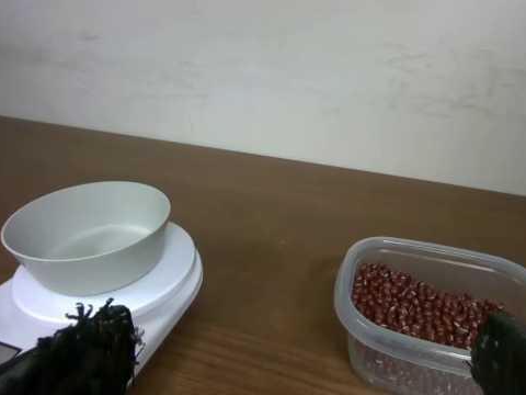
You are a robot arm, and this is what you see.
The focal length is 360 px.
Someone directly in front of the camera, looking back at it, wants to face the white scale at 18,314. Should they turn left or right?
right

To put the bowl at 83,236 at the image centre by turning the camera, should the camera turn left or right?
left

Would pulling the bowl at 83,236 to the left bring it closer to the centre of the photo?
no

